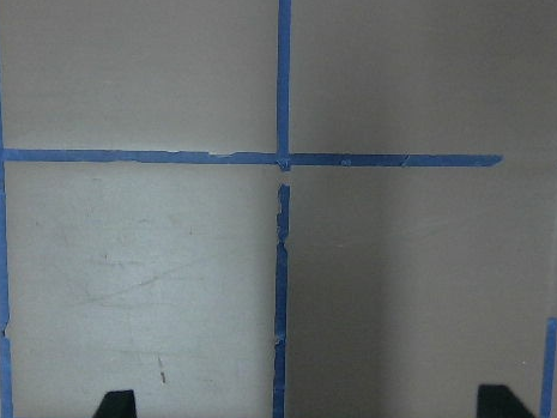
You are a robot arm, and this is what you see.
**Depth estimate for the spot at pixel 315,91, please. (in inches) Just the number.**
18.3

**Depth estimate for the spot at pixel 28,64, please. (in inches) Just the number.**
17.7

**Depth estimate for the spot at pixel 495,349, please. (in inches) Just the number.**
19.8

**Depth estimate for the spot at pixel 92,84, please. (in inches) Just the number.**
17.9

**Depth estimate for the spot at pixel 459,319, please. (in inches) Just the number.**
19.6

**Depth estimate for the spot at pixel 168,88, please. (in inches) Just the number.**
18.1

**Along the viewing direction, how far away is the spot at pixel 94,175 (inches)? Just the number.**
18.3

